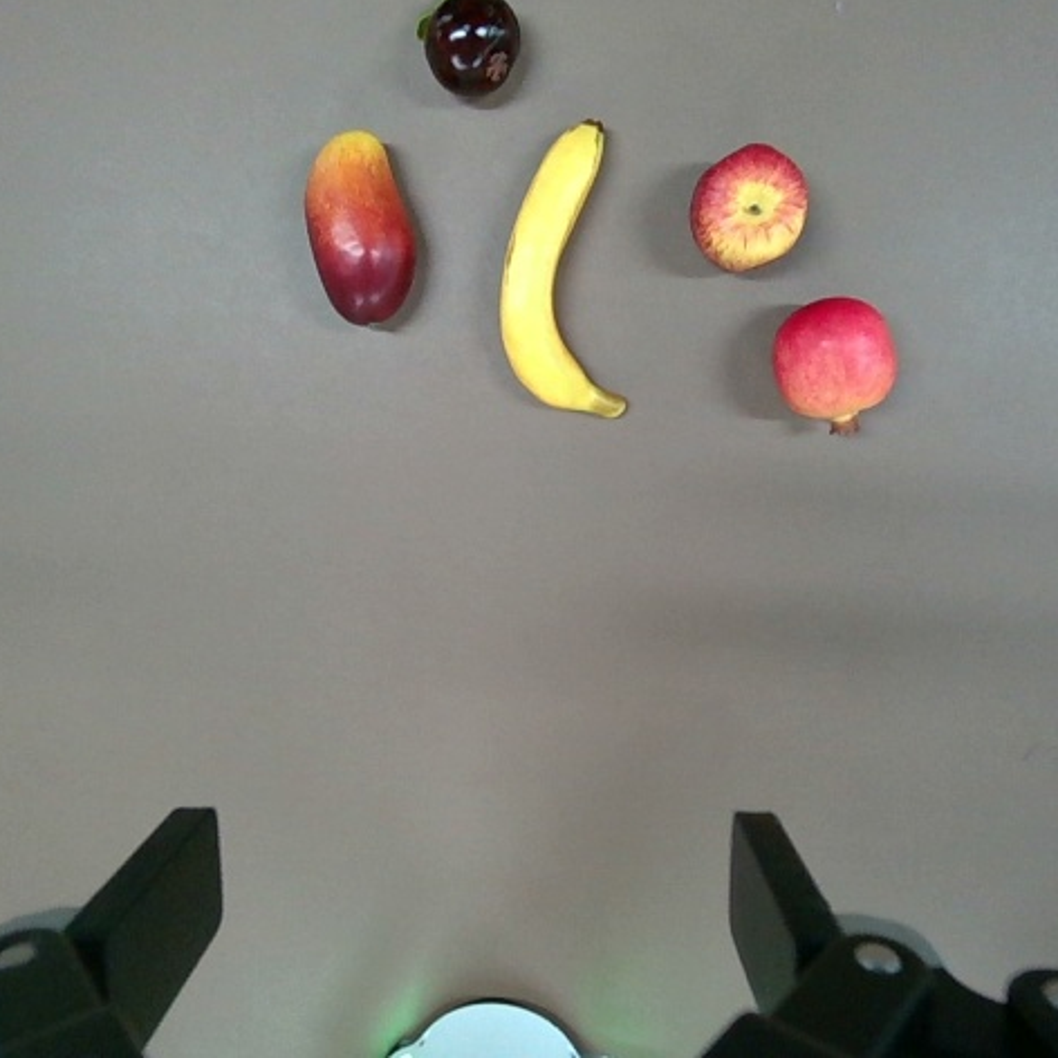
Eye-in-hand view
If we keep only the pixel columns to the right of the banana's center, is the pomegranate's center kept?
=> yes
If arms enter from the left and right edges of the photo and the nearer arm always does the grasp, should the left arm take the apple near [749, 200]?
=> no
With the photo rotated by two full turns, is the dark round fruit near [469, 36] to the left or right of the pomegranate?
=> left
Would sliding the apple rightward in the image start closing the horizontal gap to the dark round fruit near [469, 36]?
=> no
